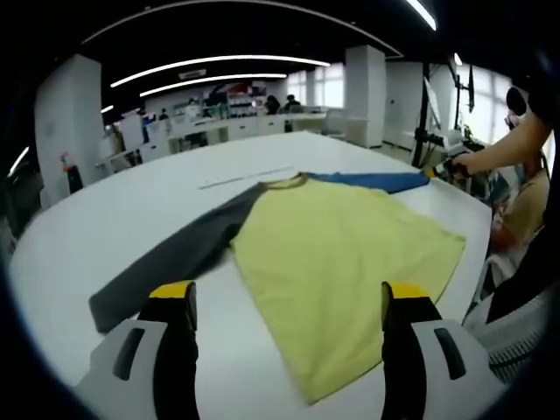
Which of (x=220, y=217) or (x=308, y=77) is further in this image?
(x=308, y=77)

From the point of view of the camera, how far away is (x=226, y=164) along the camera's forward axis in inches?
24.36

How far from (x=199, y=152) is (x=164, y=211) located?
57.3 cm

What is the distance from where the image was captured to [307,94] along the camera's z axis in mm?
5139

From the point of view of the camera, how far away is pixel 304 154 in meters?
0.697

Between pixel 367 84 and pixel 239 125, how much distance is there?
3.021 m

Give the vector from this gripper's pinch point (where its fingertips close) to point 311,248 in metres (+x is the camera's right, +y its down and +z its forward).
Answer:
(0.037, 0.010, 0.141)

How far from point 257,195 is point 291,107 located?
3.902 meters

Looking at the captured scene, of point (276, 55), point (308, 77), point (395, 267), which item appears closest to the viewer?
point (395, 267)

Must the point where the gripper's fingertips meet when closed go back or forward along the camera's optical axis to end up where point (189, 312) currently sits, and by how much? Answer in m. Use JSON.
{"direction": "back", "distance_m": 0.051}

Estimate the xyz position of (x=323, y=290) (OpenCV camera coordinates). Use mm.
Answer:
(43, 99, 203)

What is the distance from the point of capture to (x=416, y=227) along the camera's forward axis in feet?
0.946

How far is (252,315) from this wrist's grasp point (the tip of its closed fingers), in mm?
97

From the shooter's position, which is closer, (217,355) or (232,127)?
(217,355)

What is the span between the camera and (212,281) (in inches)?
8.61

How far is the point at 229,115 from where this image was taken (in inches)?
177.79

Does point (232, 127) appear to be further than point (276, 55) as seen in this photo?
No

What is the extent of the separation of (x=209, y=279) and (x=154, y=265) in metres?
0.106

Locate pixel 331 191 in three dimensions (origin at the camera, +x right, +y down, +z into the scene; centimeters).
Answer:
(9.8, -3.5, 41.0)

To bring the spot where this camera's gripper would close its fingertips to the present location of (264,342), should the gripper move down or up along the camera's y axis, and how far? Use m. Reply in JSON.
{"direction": "down", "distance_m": 0.087}

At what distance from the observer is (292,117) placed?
262.5cm

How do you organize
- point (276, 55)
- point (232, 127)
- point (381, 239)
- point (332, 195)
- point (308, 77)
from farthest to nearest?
point (308, 77)
point (276, 55)
point (232, 127)
point (332, 195)
point (381, 239)

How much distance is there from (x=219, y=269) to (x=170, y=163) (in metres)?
0.732

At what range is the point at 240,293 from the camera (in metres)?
0.206

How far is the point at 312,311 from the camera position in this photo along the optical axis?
0.180 metres

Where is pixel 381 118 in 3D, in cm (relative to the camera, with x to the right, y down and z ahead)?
(220.9, -208.5, 364.0)

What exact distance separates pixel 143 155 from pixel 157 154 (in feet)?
0.612
